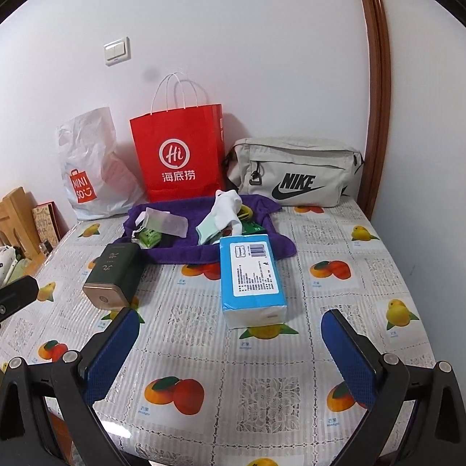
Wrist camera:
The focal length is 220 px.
[INFO] the blue tissue pack near (x=253, y=297) width: 9 centimeters.
[INFO] dist the purple towel near (x=184, y=251) to the white pouch near (x=102, y=187): 33 centimeters.
